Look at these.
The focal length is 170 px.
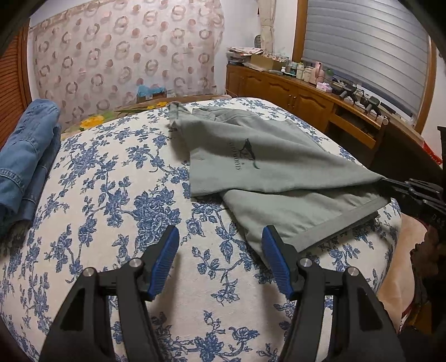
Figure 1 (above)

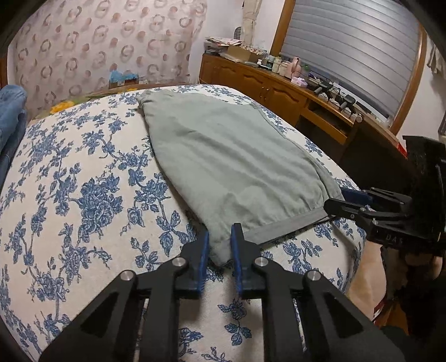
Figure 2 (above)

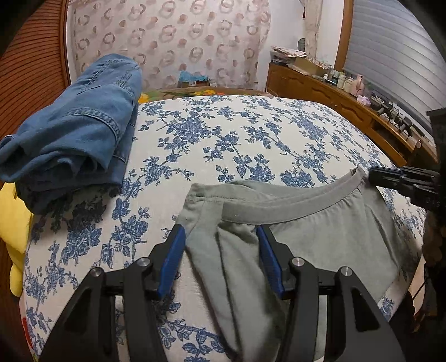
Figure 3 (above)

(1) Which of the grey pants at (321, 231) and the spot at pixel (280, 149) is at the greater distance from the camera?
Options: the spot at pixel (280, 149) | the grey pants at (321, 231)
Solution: the spot at pixel (280, 149)
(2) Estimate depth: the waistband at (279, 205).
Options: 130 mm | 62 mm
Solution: 130 mm
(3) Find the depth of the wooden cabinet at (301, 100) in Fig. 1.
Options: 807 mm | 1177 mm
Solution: 1177 mm
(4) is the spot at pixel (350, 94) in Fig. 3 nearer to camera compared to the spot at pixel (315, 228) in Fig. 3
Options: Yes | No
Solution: No
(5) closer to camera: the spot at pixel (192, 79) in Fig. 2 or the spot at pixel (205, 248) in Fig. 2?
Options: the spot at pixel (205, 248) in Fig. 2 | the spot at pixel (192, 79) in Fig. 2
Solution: the spot at pixel (205, 248) in Fig. 2
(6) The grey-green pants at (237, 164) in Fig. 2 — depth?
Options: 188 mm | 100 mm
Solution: 188 mm
